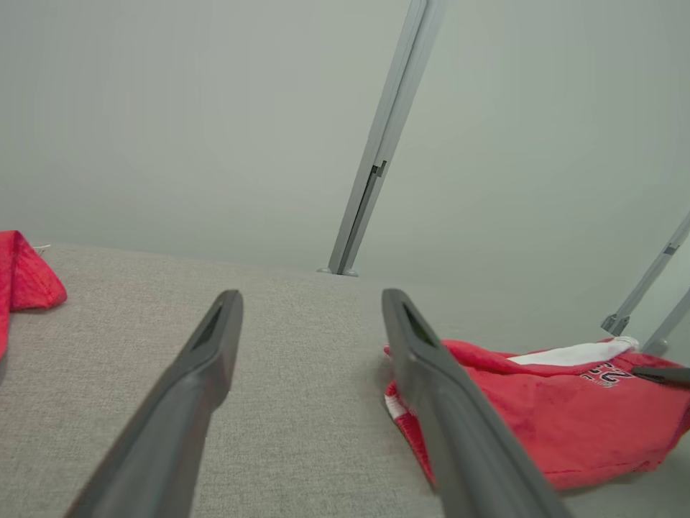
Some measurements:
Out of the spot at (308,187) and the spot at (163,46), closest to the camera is the spot at (163,46).
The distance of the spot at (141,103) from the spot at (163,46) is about 3.8 in.
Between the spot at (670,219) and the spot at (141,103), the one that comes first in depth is the spot at (141,103).
